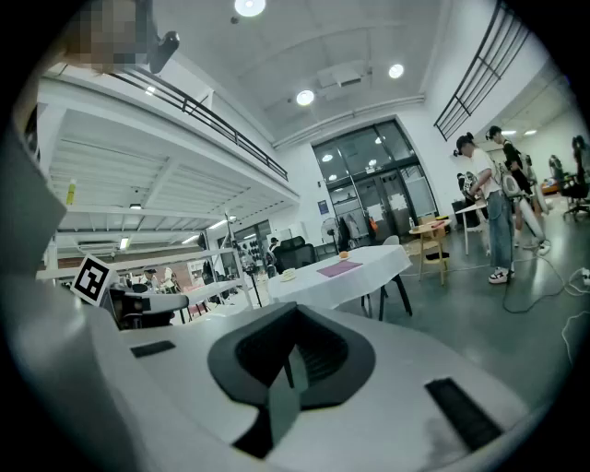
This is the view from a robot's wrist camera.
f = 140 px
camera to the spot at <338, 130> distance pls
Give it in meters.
4.25 m.

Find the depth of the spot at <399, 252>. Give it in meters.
1.01 m.

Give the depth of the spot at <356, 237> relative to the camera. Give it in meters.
4.17 m.

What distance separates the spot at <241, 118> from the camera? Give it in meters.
3.25 m.

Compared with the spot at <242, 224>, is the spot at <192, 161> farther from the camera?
Nope.

